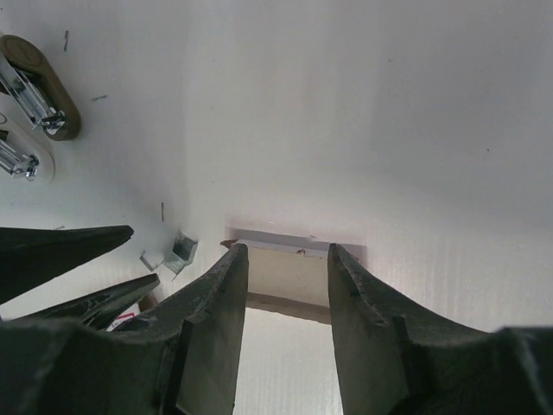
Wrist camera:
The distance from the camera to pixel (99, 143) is 0.242 m.
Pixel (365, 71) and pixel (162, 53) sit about 0.115 m from each other.
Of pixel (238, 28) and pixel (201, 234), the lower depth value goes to pixel (238, 28).
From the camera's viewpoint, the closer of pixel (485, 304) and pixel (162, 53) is pixel (485, 304).
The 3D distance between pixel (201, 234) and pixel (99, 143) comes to 0.090 m.
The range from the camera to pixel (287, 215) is 0.203 m.
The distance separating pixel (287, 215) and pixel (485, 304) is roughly 0.108 m.
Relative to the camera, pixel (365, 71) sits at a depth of 0.173 m.
